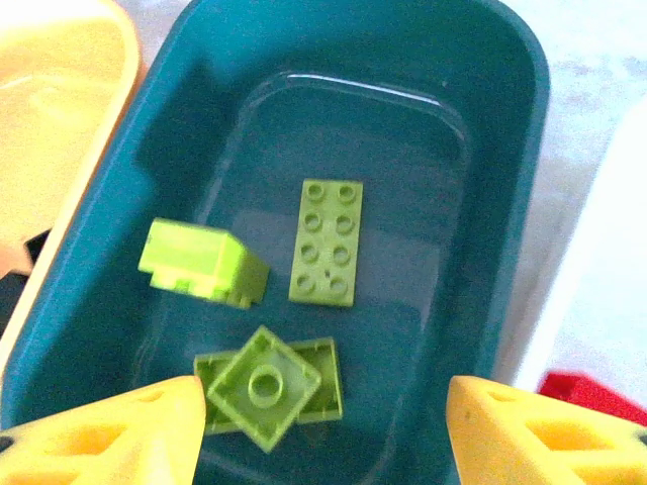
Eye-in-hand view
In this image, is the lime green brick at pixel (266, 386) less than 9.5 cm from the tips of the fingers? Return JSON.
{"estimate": true}
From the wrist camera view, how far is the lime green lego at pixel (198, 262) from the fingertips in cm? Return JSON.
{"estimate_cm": 7.8}
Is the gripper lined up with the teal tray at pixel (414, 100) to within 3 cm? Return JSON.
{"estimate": false}
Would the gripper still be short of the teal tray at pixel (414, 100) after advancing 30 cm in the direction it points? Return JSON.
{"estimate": false}
